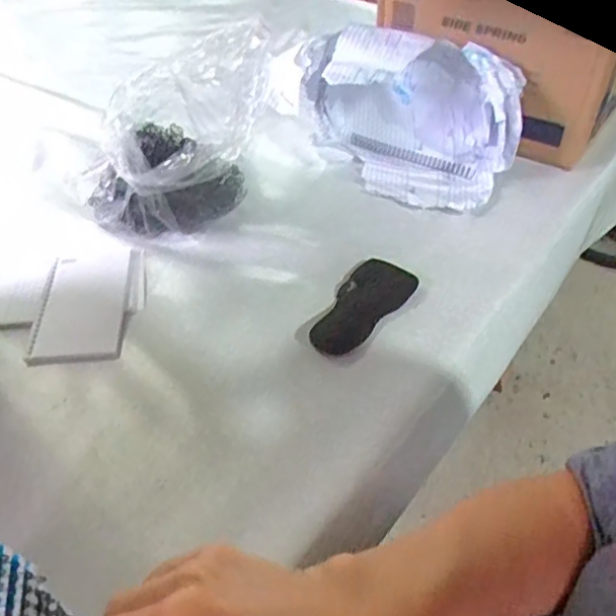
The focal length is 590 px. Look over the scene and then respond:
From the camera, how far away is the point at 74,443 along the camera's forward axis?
1.480 feet

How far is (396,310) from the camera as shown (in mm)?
536

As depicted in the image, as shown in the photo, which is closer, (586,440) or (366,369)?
(366,369)

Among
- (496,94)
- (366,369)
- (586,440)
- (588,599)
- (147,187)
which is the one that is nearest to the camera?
(588,599)

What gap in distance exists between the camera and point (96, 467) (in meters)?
0.437

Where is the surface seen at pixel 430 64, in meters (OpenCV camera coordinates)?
(0.131, -0.262, 0.633)

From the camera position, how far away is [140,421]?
1.516 ft

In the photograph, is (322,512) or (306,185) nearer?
(322,512)

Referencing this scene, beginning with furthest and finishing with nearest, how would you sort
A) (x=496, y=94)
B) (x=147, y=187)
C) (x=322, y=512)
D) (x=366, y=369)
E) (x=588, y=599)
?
1. (x=496, y=94)
2. (x=147, y=187)
3. (x=366, y=369)
4. (x=322, y=512)
5. (x=588, y=599)

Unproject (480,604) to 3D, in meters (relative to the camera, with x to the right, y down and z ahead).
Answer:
(0.078, 0.134, 0.265)

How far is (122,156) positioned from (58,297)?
0.145 metres

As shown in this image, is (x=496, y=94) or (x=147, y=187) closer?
(x=147, y=187)

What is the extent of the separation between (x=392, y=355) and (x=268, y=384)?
10.6 cm

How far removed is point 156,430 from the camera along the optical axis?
17.92 inches

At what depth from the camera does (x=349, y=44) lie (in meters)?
0.609

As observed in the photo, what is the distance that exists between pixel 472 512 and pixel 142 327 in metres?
0.342

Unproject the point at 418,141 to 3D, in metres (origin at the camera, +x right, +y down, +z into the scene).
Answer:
(0.136, -0.204, 0.720)

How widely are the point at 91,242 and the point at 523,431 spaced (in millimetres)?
1115

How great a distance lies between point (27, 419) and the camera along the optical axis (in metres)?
0.467

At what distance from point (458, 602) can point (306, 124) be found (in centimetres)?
54.4

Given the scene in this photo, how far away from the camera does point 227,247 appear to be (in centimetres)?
59.1

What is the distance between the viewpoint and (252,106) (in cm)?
53.4

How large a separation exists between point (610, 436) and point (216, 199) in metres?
1.225
